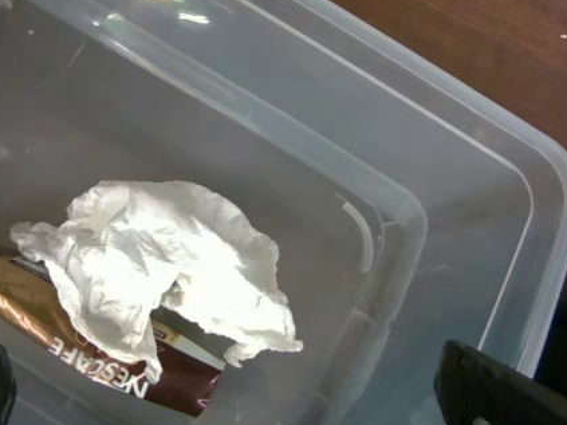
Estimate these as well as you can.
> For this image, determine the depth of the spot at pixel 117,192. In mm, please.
171
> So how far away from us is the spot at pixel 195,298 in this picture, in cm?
18.2
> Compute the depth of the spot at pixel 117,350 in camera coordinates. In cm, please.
17.4
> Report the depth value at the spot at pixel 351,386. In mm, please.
227
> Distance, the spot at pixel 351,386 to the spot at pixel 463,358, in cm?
14.8
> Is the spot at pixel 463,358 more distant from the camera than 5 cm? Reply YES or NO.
YES
